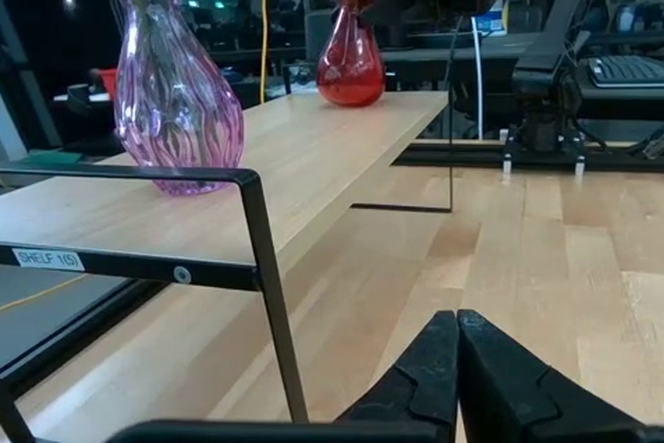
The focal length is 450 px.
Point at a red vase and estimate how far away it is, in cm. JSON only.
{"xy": [351, 68], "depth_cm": 42.3}
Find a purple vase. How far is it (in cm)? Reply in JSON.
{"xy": [178, 110], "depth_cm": 21.5}
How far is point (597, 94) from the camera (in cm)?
92.0
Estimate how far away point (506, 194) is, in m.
0.63
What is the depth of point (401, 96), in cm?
49.7
